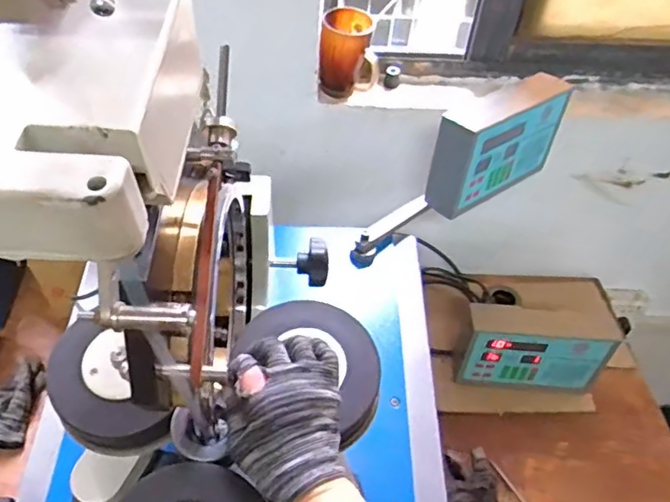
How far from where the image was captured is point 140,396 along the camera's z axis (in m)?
0.394

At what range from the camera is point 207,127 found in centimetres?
44.1

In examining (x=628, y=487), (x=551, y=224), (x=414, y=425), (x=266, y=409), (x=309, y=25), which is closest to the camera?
(x=266, y=409)

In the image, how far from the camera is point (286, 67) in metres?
0.854

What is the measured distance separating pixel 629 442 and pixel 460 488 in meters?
0.338

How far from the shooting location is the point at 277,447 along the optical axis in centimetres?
41.2

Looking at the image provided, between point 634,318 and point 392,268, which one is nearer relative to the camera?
point 392,268

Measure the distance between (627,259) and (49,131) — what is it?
1209 mm

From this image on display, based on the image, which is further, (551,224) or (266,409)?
(551,224)

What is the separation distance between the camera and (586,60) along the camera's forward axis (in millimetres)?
954

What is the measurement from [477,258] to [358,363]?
0.706 metres

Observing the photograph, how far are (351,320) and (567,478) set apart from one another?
22.46 inches

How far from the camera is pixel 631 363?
1055mm

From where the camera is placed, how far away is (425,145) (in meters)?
0.918

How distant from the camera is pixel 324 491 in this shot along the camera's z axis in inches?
16.25

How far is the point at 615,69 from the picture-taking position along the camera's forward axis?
0.963m

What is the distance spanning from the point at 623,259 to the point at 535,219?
0.726 ft

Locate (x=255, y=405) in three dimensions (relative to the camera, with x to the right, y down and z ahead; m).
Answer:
(-0.060, 0.116, 0.418)

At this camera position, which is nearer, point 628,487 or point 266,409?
point 266,409

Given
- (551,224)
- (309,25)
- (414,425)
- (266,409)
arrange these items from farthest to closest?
(551,224)
(309,25)
(414,425)
(266,409)

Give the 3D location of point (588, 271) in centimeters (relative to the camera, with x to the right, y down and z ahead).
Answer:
(51.5, 4.1, 119.2)

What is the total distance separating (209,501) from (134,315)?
0.736ft

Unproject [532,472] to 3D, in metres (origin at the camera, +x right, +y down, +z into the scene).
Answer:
(0.299, 0.338, 0.883)
